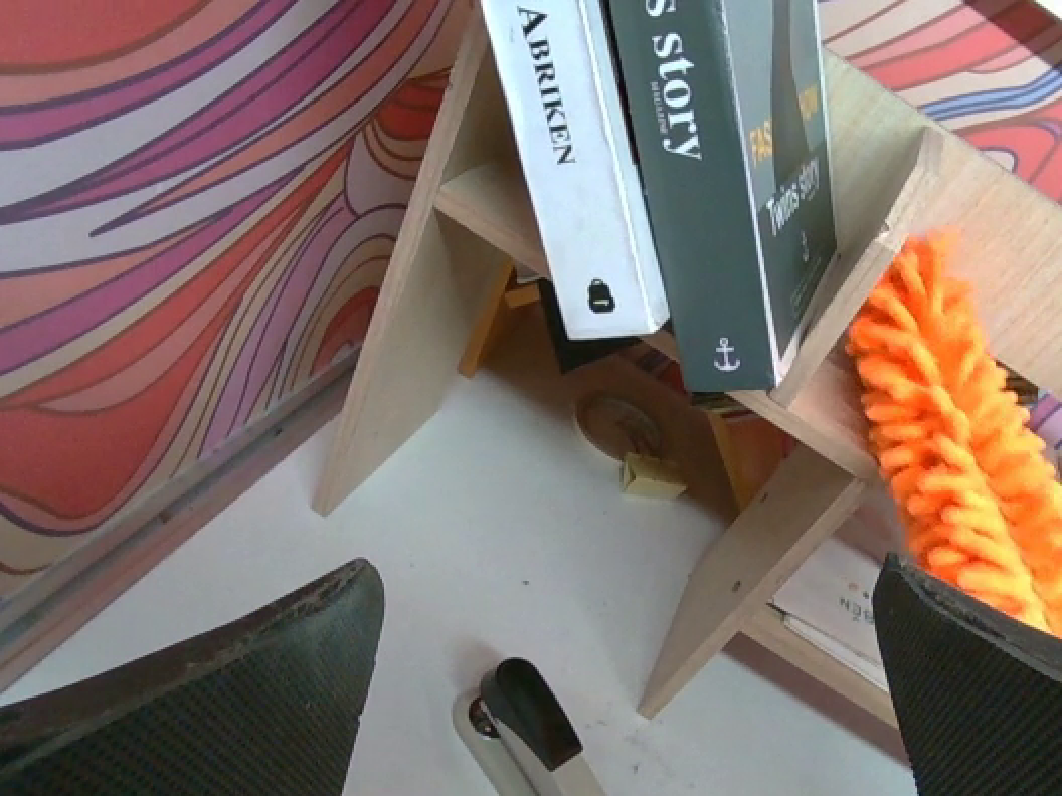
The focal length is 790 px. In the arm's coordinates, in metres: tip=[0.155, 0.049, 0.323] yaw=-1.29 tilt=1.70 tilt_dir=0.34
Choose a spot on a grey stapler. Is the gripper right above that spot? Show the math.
Grey stapler: at (511, 722)
Spot straight below the gripper: below the image
Gap right in the image ≈ 0.062 m
Gap up in the image ≈ 0.130 m
Image right, in the arm's axes = (cos(yaw), sin(yaw)) = (cos(-1.29), sin(-1.29)) = (0.277, -0.961)
Image up, in the arm's axes = (-sin(yaw), cos(yaw)) = (0.961, 0.277)
Move = gap right × image right + gap up × image up = 0.062 × (0.277, -0.961) + 0.130 × (0.961, 0.277) = (0.142, -0.024) m
Goal = tip + move = (0.155, 0.049) + (0.142, -0.024) = (0.297, 0.025) m
Distance to move = √(0.142² + (-0.024)²) = 0.144 m
Lined up (within 0.02 m)? 0.144 ≥ 0.02, so no
